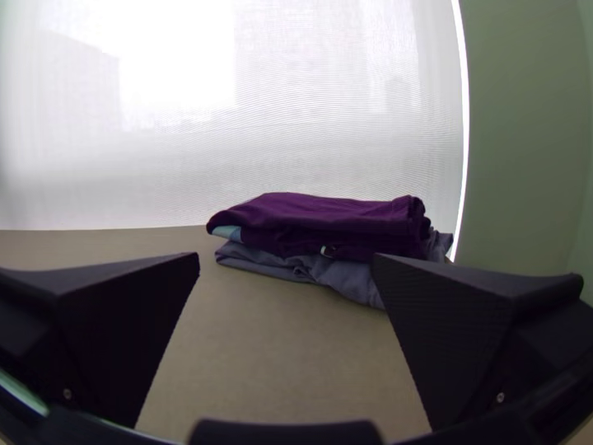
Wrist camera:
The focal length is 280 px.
The range from the camera to the spot at [232, 166] is 58 cm.
Of the spot at [352, 243] and the spot at [363, 104], the more distant from the viewpoint is the spot at [363, 104].
From the viewpoint of this photo, the spot at [439, 32] is 52 cm away.
In camera coordinates, the spot at [169, 188] has a depth of 57 cm.
The estimated depth of the spot at [236, 73] from the camera is 51 cm.
The distance from the camera to the spot at [179, 345] is 25 cm.
